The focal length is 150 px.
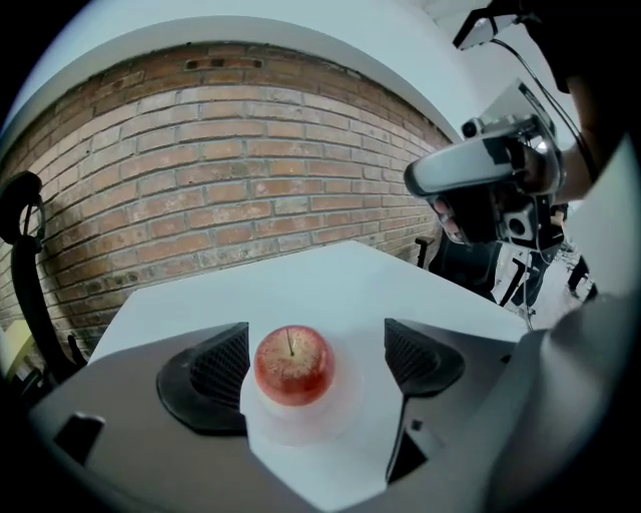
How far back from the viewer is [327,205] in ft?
1.637

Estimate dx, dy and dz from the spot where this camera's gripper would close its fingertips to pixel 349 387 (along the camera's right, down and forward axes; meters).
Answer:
(0.024, 0.098, 0.028)

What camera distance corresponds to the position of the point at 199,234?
1.092ft

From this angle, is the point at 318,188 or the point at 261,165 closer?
the point at 261,165

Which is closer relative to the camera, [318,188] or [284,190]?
[284,190]

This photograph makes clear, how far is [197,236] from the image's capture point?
33.1 centimetres

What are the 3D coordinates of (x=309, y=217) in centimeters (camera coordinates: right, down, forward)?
(-3.7, -11.9, 48.3)

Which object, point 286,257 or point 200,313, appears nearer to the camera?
point 200,313

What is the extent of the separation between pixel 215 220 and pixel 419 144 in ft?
3.362

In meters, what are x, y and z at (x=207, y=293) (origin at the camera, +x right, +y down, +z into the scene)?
(-0.262, 0.089, 0.296)

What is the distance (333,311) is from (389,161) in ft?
2.173

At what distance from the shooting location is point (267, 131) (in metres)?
0.331

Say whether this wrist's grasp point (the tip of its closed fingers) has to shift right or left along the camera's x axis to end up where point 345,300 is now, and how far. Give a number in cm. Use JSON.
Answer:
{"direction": "right", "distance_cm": 3.8}

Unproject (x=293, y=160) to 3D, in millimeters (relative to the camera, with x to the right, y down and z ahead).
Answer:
(-79, -272, 395)

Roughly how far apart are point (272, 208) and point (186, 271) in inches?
11.90

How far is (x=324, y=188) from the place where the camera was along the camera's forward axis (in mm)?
472

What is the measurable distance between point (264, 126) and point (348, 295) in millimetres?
474

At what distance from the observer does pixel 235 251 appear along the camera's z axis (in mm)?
398

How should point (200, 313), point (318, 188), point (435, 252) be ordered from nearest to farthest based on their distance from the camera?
1. point (200, 313)
2. point (318, 188)
3. point (435, 252)

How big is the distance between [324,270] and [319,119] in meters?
0.464

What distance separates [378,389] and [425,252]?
84.9 centimetres

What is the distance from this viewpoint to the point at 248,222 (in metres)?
0.393

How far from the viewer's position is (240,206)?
1.209 feet

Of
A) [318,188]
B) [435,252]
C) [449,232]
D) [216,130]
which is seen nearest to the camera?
[449,232]

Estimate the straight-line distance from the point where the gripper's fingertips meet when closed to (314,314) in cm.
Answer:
15.3

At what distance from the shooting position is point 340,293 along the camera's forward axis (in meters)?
0.303

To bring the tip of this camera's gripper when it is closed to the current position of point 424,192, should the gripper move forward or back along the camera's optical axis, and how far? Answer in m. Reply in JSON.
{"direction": "back", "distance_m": 0.023}
